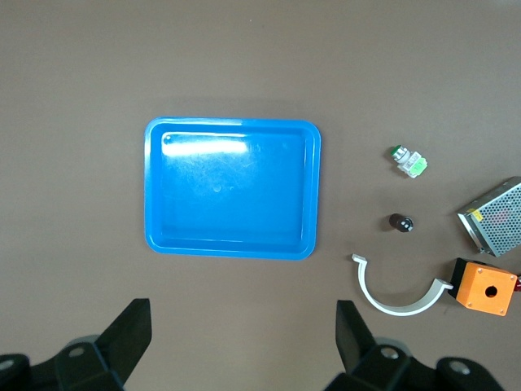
Prompt: Could you tell me whether the blue tray located at 232,183 would fit into a gap 30 inches wide?
Response: Yes.

